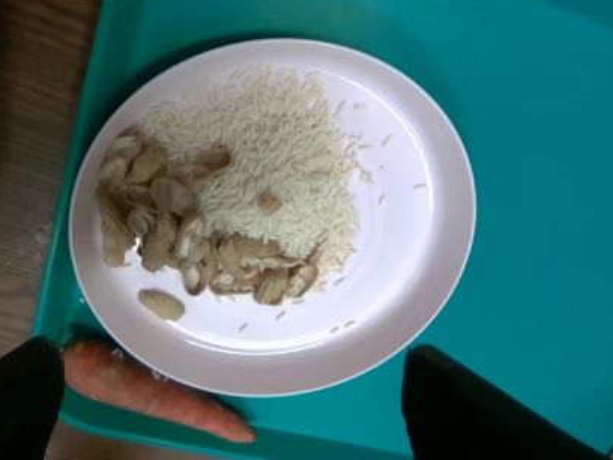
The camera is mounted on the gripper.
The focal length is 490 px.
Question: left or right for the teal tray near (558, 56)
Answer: Right.

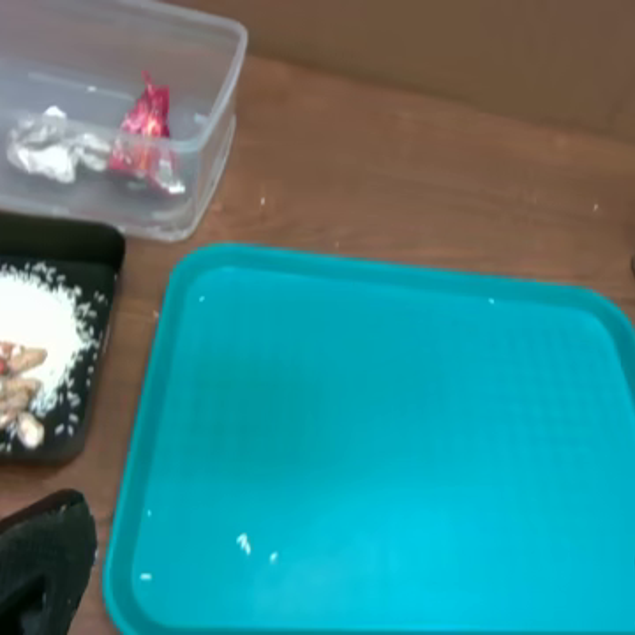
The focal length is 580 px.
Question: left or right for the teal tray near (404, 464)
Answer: Right.

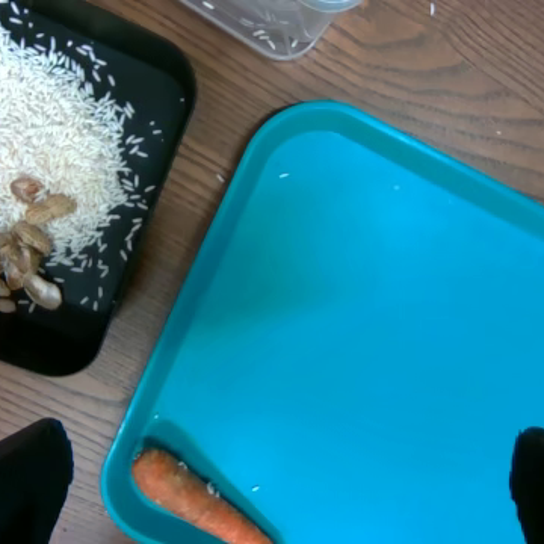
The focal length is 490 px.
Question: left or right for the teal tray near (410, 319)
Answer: Right.

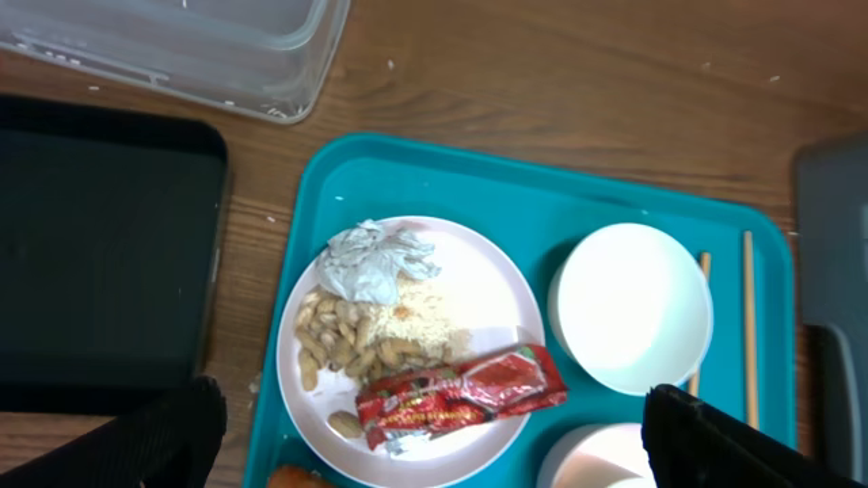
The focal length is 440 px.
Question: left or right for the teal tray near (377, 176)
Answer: Left.

